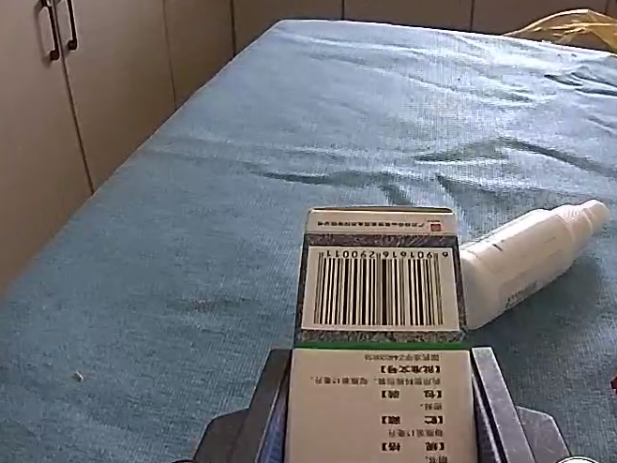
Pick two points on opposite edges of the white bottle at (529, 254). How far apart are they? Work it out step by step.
Actual span ≈ 3.0 cm
Edges: (509, 221), (548, 285)
Span in the image = √((548 - 509)² + (285 - 221)²) = 75 px
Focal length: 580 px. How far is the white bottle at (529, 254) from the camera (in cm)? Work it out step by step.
Depth = focal length · actual span / span in the image = 580 · 3.0 / 75 = 23.2 cm
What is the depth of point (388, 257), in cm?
12.3
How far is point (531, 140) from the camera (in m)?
0.347
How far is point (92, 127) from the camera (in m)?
1.114
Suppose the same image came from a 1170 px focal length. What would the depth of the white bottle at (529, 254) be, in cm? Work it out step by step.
Depth = focal length · actual span / span in the image = 1170 · 3.0 / 75 = 46.8 cm
